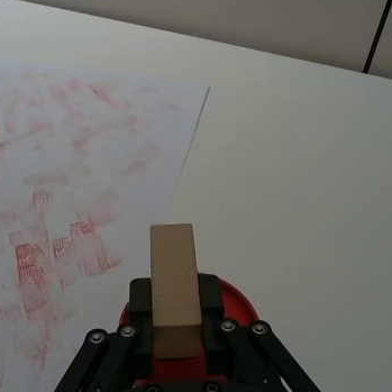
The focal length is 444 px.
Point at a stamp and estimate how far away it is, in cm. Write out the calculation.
Pixel: (175, 290)
Edges: (171, 225), (179, 357)
Span in pixels = sqrt((179 - 171)^2 + (357 - 225)^2) = 132 px
True span: about 5.0 cm
Depth = focal length * true span / span in pixels = 444 * 5.0 / 132 = 16.8 cm
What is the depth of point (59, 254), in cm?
23.7
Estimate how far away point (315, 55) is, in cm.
41.9
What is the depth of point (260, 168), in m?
0.297
